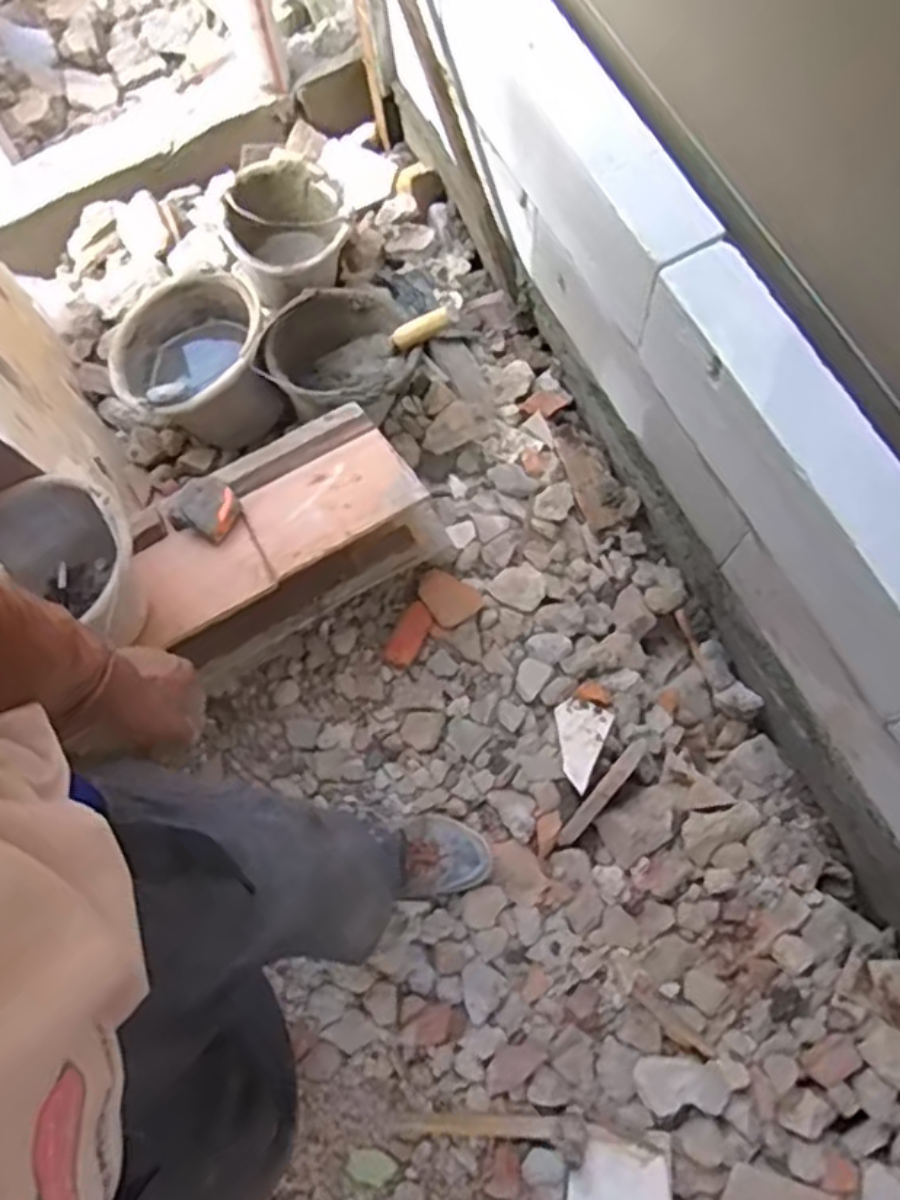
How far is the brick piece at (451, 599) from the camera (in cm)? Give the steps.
Endpoints: (430, 569), (466, 622)
Actual size ≈ 10.8 cm
Size in the image = √((466 − 430)² + (622 − 569)²) = 64 px
Focal length ≈ 840 px
Depth = focal length × actual size / size in the image = 840 × 10.8 / 64 = 141.8 cm
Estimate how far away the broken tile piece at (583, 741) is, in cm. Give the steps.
Endpoints: (609, 711), (577, 793)
Actual size ≈ 14.2 cm
Size in the image = √((609 − 577)² + (793 − 711)²) = 88 px
Depth = focal length × actual size / size in the image = 840 × 14.2 / 88 = 135.5 cm
